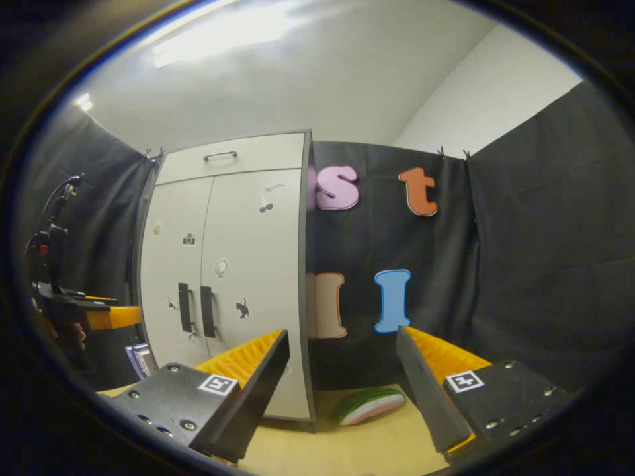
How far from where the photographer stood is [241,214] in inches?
19.89

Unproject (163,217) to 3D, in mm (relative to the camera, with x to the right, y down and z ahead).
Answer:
(-466, -70, 512)

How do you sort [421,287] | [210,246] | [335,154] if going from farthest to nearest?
[335,154], [421,287], [210,246]

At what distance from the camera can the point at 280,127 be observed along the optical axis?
1977 mm

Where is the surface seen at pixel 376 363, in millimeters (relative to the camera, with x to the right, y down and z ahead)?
(240, 626, 751)

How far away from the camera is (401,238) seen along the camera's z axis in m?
0.84

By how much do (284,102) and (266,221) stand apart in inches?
70.80

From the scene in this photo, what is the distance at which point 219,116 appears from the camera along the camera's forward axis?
1.65m

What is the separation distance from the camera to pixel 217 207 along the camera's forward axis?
0.51 meters

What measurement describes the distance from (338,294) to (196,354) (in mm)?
572

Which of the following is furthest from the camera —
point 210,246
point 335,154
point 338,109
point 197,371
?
point 338,109

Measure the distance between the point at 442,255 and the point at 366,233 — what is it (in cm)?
37.2

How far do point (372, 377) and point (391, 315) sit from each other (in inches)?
14.30

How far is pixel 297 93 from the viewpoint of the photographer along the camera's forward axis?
1.49 m

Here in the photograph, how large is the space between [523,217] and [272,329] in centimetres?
99.4

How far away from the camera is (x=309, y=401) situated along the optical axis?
392 mm

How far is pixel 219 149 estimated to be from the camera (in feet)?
1.82

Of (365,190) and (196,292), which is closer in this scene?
(196,292)

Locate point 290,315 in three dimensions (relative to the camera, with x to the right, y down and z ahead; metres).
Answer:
(-0.065, 0.198, 0.448)

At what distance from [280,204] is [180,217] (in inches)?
11.88

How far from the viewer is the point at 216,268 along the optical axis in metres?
0.48

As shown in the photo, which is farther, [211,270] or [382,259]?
[382,259]
